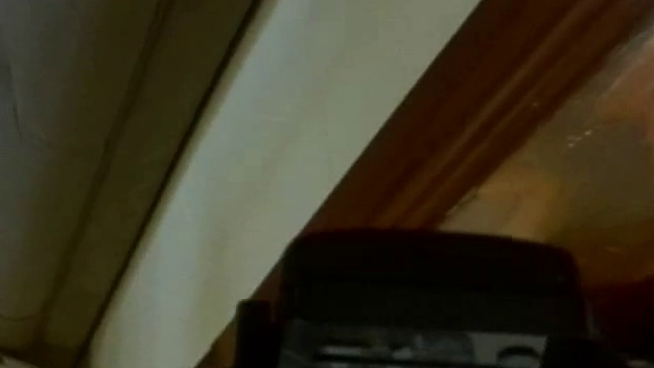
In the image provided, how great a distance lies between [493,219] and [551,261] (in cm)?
8.6

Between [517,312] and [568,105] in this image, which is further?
[568,105]

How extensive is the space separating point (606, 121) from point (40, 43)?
543mm

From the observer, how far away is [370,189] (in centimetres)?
25.7

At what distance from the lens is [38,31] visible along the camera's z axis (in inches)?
25.19

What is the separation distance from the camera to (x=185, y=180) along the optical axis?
751mm

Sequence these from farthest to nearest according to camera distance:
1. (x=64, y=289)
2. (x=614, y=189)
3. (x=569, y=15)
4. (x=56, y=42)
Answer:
(x=64, y=289) > (x=56, y=42) > (x=614, y=189) > (x=569, y=15)

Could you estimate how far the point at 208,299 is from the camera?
67.7cm

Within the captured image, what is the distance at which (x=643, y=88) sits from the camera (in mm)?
208

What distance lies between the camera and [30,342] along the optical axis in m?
0.995

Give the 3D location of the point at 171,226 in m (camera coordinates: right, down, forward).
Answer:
(-0.159, 0.044, 0.774)

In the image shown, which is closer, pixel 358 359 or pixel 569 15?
pixel 358 359

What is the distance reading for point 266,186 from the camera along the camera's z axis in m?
0.596

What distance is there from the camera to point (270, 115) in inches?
23.81

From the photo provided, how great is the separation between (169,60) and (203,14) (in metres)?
0.055

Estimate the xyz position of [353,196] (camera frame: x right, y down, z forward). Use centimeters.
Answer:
(0.9, 0.4, 26.4)

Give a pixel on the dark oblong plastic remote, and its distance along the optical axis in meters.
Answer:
[413,366], 0.155 meters

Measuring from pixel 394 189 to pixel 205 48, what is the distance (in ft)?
1.473
